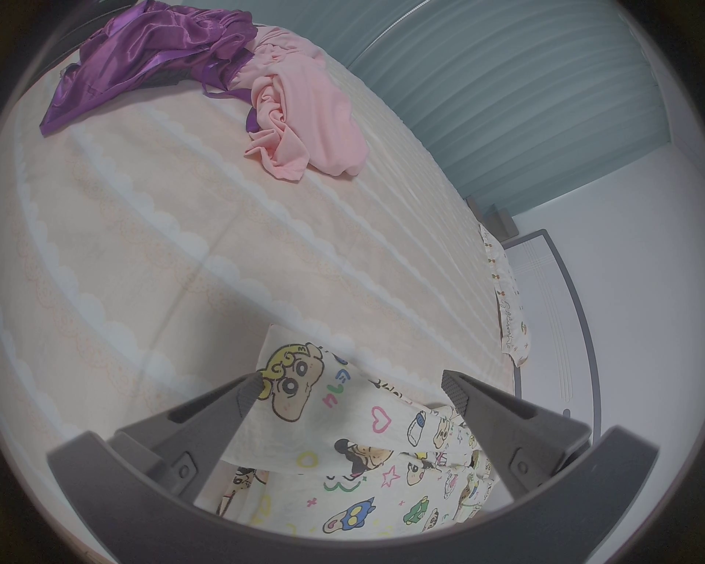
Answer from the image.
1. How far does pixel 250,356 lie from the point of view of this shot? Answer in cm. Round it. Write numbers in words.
Eleven centimetres
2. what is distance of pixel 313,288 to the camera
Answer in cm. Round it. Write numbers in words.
Sixteen centimetres
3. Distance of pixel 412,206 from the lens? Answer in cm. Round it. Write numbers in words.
Thirty-eight centimetres
